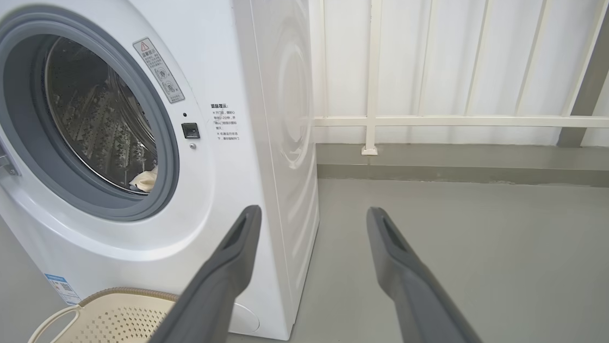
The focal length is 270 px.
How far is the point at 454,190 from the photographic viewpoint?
929 millimetres

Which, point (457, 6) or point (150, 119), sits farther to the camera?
point (457, 6)

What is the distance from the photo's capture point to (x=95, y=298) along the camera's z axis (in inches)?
19.94

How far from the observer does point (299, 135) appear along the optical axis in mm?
530

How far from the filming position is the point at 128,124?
0.541m

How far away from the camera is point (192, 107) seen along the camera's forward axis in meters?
0.338

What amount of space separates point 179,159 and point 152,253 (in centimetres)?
20.9

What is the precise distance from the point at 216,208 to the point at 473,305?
0.562 m

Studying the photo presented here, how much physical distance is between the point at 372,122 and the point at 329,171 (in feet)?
0.830

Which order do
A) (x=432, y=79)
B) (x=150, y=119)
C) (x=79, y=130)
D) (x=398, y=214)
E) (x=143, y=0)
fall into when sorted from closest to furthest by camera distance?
1. (x=143, y=0)
2. (x=150, y=119)
3. (x=79, y=130)
4. (x=398, y=214)
5. (x=432, y=79)

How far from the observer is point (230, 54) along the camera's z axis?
283mm

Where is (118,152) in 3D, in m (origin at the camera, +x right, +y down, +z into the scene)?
(-0.384, -0.040, 0.547)

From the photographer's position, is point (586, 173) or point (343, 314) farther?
point (586, 173)

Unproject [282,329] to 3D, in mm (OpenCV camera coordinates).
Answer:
(-41, 292, 492)

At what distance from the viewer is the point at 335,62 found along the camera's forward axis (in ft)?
3.309

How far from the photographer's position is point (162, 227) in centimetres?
45.3

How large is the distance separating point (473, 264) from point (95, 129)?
0.900 metres
